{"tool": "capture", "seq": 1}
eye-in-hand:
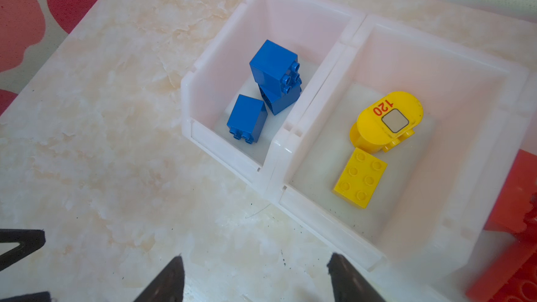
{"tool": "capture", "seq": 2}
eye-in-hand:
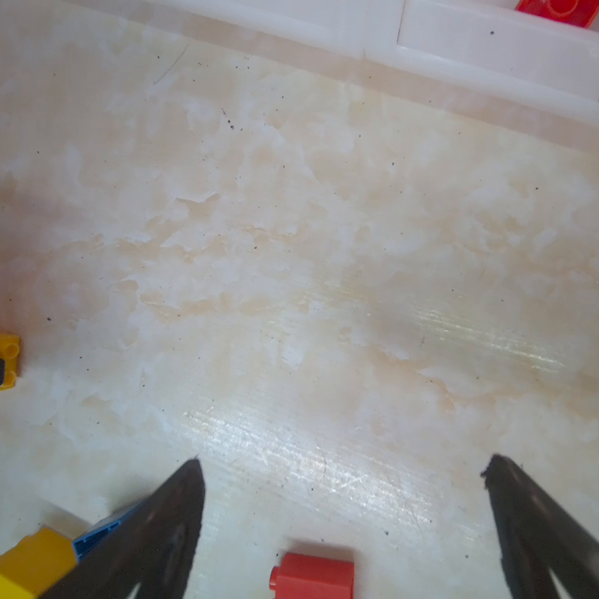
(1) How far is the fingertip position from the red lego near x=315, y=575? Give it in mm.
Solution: ~116 millimetres
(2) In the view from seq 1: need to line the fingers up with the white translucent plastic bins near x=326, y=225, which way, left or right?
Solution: right
